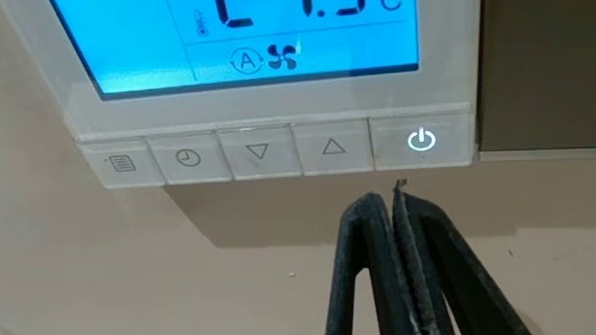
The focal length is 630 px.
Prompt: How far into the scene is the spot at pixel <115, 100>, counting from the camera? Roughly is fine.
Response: 13 centimetres from the camera.

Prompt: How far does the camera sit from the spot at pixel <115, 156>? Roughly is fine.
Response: I'd estimate 13 centimetres.

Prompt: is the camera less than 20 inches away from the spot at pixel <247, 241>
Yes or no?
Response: Yes

